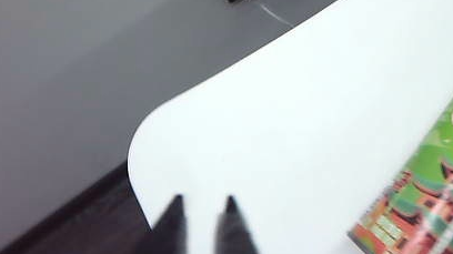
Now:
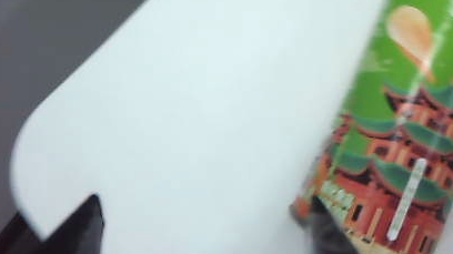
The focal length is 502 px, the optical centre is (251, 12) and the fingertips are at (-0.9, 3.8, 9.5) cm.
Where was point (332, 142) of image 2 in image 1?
[392, 190]
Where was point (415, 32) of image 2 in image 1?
out of view
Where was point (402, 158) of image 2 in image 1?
[445, 214]
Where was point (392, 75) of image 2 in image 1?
[449, 152]
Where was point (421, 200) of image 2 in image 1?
[452, 249]
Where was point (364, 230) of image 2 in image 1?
out of view
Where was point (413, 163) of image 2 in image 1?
[451, 220]
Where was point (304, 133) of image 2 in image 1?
[369, 181]
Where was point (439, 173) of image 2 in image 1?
out of view
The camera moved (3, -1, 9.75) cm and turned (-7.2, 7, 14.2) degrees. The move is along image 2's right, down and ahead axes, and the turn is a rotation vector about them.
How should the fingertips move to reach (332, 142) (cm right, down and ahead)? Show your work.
In image 1: (392, 190)
Lens distortion: small
Without the rotation = (392, 190) rotated by (7.2, -7, -14.2) degrees = (354, 88)
Shift in y = 88 - 142 = -54 px
Pixels from centre = 88 - 12 = 76 px
Depth = (focal length * move down - pixels from centre * move ahead) / shift = (502 * (-1) - 76 * 9.75) / (-54) = (-502 - 741) / (-54) = -1243 / (-54) = 23.0 cm
Right of the camera = (x - centre x) * depth / focal length = (332 - 251) * 23.0 / 502 = 3.7 cm
Down from the camera = (y - centre y) * depth / focal length = (142 - 12) * 23.0 / 502 = 6.0 cm
Offset = (right, down, depth) - fingertips = (3.7, 6.0, 23.0) - (-0.9, 3.8, 9.5) = (4.6, 2.2, 13.5) cm
Between the fingers? no
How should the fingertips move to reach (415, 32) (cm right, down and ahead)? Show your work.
In image 1: out of view, so can't triangulate
Estimated depth ~ 22.7 cm
Right of the camera = (x - centre x) * depth / focal length = (415 - 251) * 22.7 / 502 = 7.4 cm
Down from the camera = (y - centre y) * depth / focal length = (32 - 12) * 22.7 / 502 = 0.9 cm
Offset = (right, down, depth) - fingertips = (7.4, 0.9, 22.7) - (-0.9, 3.8, 9.5) = (8.3, -2.9, 13.2) cm
Between the fingers? no
